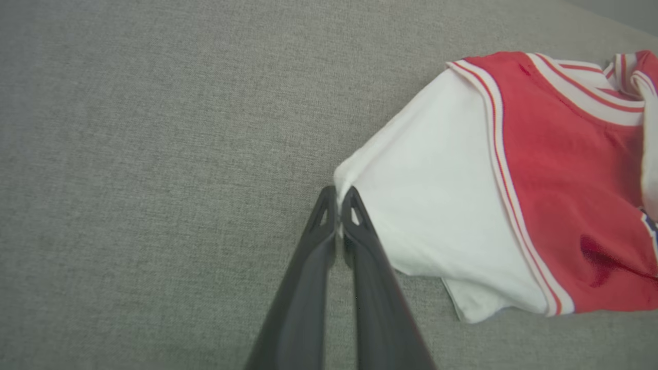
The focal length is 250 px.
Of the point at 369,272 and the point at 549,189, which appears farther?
the point at 549,189

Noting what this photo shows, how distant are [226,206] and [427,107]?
0.443 feet

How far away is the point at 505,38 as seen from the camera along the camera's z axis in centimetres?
21.3

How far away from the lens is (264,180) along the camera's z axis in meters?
0.139

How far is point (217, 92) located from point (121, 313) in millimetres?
126

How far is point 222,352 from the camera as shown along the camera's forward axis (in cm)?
11.5

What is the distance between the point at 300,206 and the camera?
13.7cm

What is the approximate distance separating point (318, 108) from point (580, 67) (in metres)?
0.224

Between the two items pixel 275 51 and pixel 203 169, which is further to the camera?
pixel 275 51

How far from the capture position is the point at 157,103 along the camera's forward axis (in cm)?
14.6

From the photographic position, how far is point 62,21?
160mm

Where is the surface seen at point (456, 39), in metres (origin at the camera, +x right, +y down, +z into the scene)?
(0.104, -0.112, 0.200)

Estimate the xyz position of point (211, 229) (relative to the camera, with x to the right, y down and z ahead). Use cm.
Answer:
(-6.0, 2.7, 12.8)

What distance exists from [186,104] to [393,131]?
0.407ft

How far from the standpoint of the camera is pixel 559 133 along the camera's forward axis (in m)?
0.168

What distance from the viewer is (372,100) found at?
165mm

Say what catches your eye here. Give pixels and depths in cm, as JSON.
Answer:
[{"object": "jersey", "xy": [437, 205], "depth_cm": 14.6}]

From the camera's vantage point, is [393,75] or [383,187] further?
[393,75]
